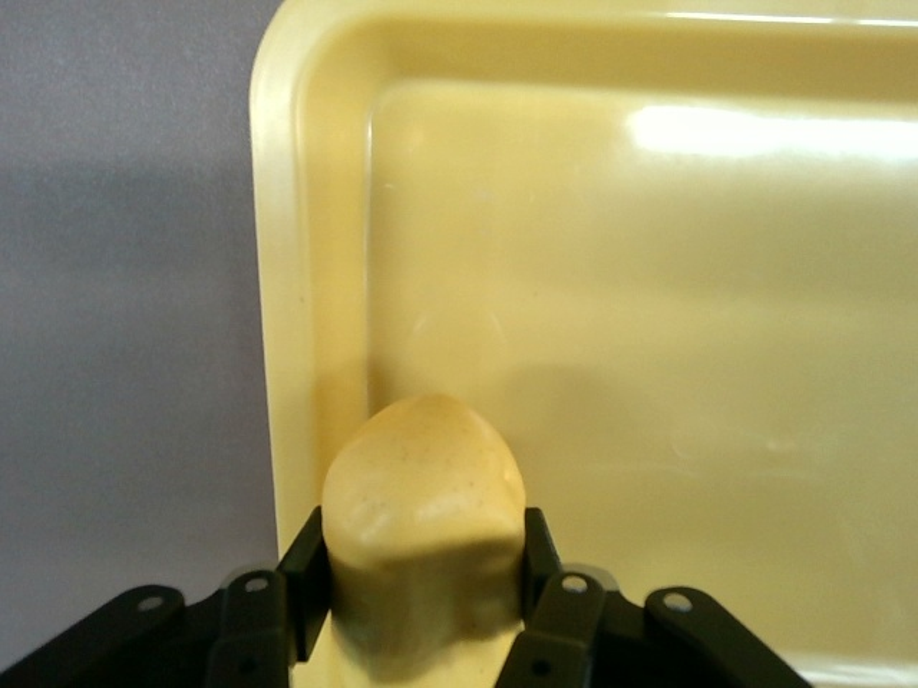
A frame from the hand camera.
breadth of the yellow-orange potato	5 centimetres
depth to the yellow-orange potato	13 centimetres
